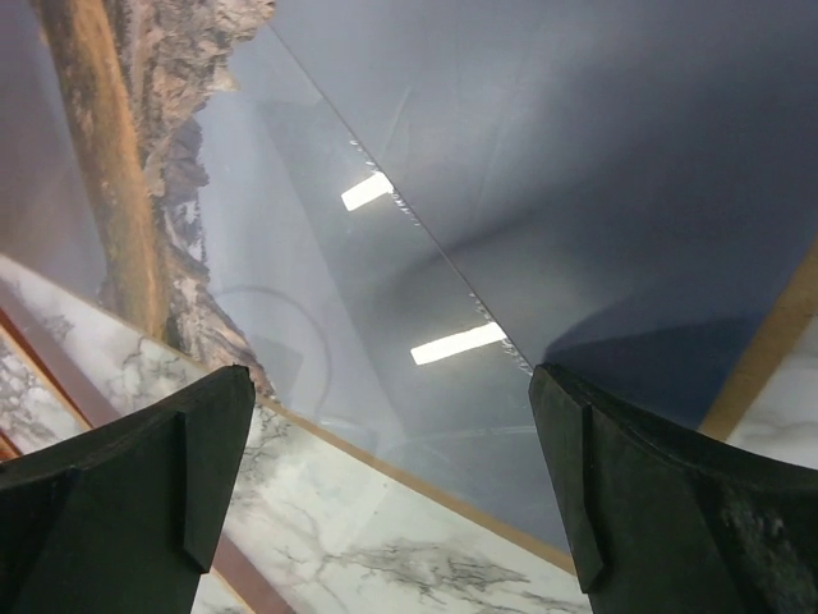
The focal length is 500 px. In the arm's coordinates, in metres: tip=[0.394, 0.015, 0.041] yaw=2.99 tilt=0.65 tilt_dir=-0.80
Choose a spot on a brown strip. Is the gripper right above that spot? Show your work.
Brown strip: at (55, 365)
Spot straight below the gripper: (435, 334)
Offset right in the image ≈ -0.316 m
Offset up in the image ≈ -0.120 m
Image right, in the arm's axes = (cos(yaw), sin(yaw)) = (cos(2.99), sin(2.99)) = (-0.989, 0.151)
Image up, in the arm's axes = (-sin(yaw), cos(yaw)) = (-0.151, -0.989)
Move = offset right × image right + offset up × image up = -0.316 × (-0.989, 0.151) + (-0.120) × (-0.151, -0.989) = (0.331, 0.071) m
Goal = tip + move = (0.394, 0.015) + (0.331, 0.071) = (0.725, 0.086) m
Length of the move = √(0.331² + 0.071²) = 0.339 m
Lined up (within 0.02 m)? 0.339 ≥ 0.02, so no
